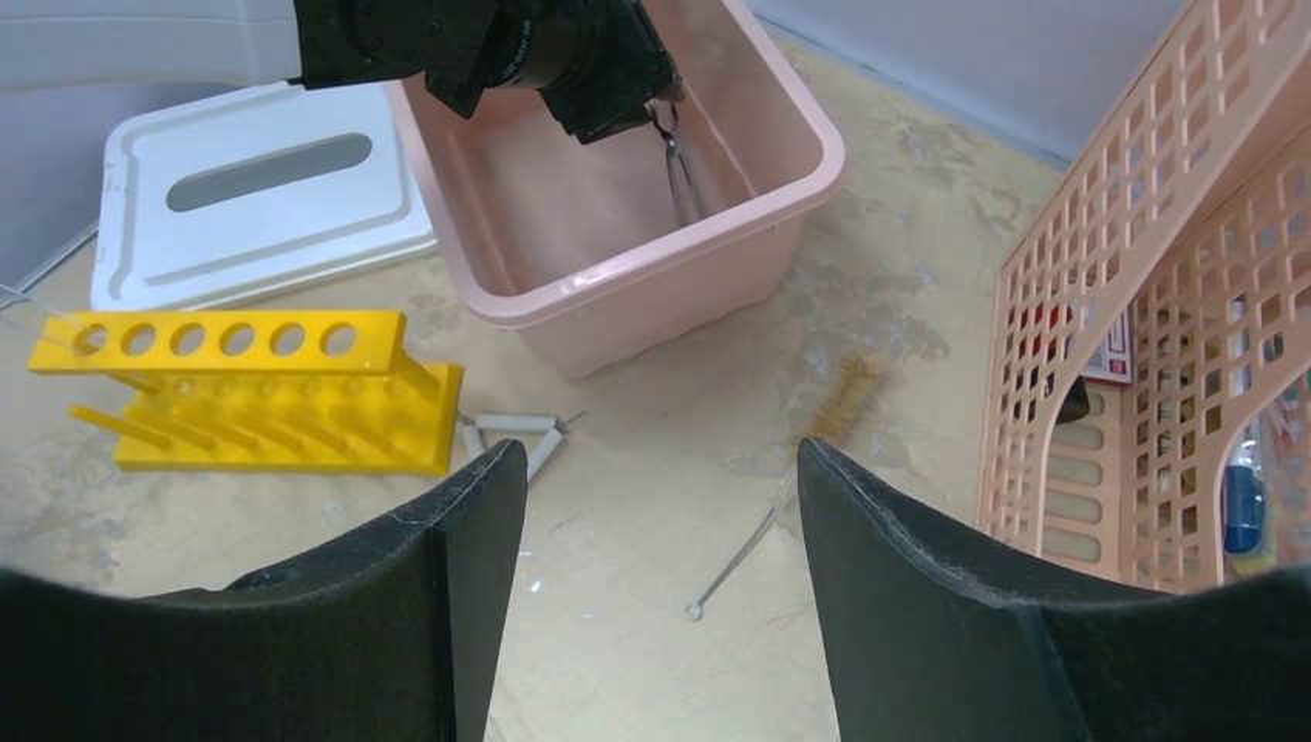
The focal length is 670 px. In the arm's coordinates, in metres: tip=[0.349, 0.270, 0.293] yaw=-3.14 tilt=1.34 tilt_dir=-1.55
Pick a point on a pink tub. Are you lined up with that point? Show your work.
Pink tub: pixel (534, 201)
Going straight down, the gripper lands at: (701, 607)
Gap right in the picture ≈ -0.124 m
Gap up in the picture ≈ 0.301 m
Picture right, in the arm's axes = (cos(yaw), sin(yaw)) = (cos(-3.14), sin(-3.14)) = (-1.000, -0.002)
Picture up, in the arm's axes = (-sin(yaw), cos(yaw)) = (0.002, -1.000)
Move = gap right × picture right + gap up × picture up = -0.124 × (-1.000, -0.002) + 0.301 × (0.002, -1.000) = (0.125, -0.301) m
New position = tip + move = (0.349, 0.270) + (0.125, -0.301) = (0.474, -0.031) m
Distance to move = √(0.125² + (-0.301)²) = 0.326 m
Lined up (within 0.02 m)? 0.326 ≥ 0.02, so no
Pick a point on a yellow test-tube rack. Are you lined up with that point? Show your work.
Yellow test-tube rack: pixel (339, 401)
Going straight down, the gripper lands at: (701, 607)
Gap right in the picture ≈ -0.241 m
Gap up in the picture ≈ 0.132 m
Picture right, in the arm's axes = (cos(yaw), sin(yaw)) = (cos(-3.14), sin(-3.14)) = (-1.000, -0.002)
Picture up, in the arm's axes = (-sin(yaw), cos(yaw)) = (0.002, -1.000)
Move = gap right × picture right + gap up × picture up = -0.241 × (-1.000, -0.002) + 0.132 × (0.002, -1.000) = (0.241, -0.132) m
New position = tip + move = (0.349, 0.270) + (0.241, -0.132) = (0.590, 0.138) m
Distance to move = √(0.241² + (-0.132)²) = 0.275 m
Lined up (within 0.02 m)? 0.275 ≥ 0.02, so no
